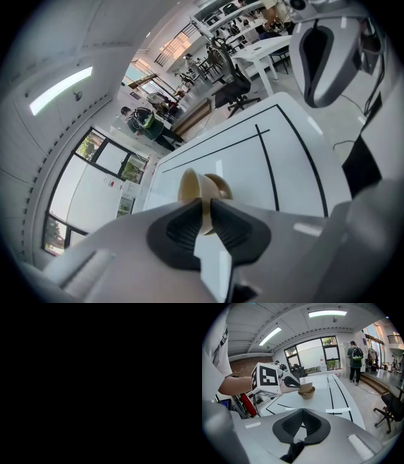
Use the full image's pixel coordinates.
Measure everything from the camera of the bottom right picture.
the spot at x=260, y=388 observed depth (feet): 0.3
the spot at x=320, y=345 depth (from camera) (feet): 7.8
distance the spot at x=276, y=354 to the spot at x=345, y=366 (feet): 15.2
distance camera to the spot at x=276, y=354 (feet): 10.0
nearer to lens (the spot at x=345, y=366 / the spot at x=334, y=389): spot at x=334, y=389
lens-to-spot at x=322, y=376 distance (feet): 2.2
